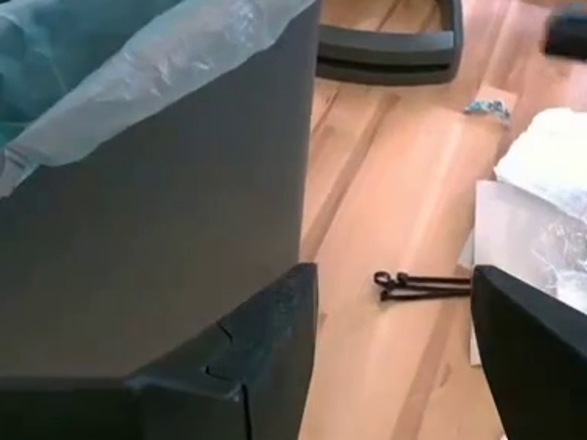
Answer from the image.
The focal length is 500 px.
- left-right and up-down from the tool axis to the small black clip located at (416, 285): Right 1.5 in / down 5.2 in
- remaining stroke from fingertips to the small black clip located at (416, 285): 9.2 in
